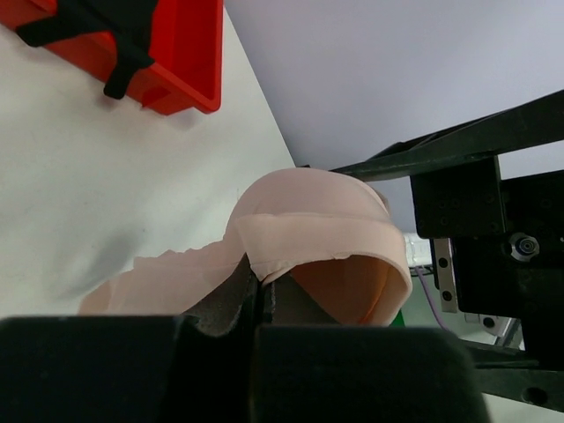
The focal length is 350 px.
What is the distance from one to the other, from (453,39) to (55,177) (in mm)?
600

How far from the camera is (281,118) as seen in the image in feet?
2.423

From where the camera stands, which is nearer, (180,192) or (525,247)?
(525,247)

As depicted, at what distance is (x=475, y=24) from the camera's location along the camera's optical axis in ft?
1.759

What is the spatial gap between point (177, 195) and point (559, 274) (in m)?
0.384

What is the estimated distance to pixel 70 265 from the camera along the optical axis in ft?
1.013

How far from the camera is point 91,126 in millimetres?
350

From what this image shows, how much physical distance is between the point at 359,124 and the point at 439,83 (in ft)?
0.517

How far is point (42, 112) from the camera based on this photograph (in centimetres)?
31.1

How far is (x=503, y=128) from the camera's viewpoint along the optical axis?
15.1 cm

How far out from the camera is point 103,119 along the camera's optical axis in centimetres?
36.3

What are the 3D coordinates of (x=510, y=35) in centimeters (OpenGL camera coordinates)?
(35.6, 27.6, -52.8)

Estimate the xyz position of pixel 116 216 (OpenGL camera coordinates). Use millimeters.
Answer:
(-170, -3, -357)

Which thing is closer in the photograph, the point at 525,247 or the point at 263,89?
the point at 525,247

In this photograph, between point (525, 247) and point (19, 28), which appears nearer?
point (525, 247)

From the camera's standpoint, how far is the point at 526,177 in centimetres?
17.5

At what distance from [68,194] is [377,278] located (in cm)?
29.2
